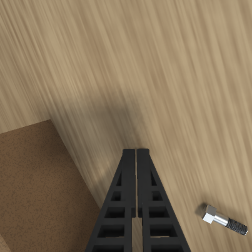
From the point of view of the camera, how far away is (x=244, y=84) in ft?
0.346

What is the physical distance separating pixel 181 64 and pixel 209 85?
1.9cm

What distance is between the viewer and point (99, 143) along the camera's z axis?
0.481 feet

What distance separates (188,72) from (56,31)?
3.44 inches

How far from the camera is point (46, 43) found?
14.4 cm

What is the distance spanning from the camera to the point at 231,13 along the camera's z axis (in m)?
0.101

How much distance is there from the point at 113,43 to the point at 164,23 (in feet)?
0.100

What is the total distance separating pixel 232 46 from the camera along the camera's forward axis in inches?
4.10

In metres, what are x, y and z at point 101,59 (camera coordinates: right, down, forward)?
(-0.015, -0.040, 0.132)

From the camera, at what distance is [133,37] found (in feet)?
0.399

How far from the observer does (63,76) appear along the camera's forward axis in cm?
14.5

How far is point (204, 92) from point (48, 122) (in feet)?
0.350

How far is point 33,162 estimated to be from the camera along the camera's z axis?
0.427 feet

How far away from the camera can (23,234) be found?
0.107 meters

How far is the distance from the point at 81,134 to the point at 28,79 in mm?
56

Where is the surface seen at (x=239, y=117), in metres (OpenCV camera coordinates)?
(0.059, -0.004, 0.109)

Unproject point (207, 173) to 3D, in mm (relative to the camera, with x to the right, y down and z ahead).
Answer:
(48, 28, 123)
